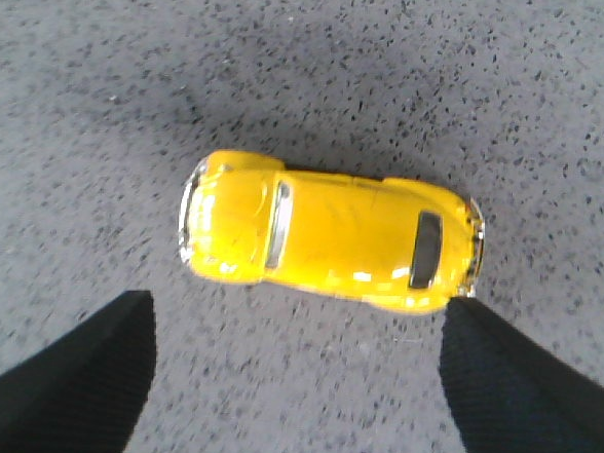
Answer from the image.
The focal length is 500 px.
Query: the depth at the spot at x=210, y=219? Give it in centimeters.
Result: Estimated at 18.0 centimeters.
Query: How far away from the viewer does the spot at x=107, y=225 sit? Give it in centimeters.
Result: Looks like 20.8 centimeters.
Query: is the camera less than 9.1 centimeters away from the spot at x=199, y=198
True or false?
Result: false
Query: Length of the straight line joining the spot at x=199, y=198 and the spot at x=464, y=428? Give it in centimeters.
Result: That's roughly 11.6 centimeters.
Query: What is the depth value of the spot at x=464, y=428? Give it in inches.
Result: Maybe 4.2 inches.
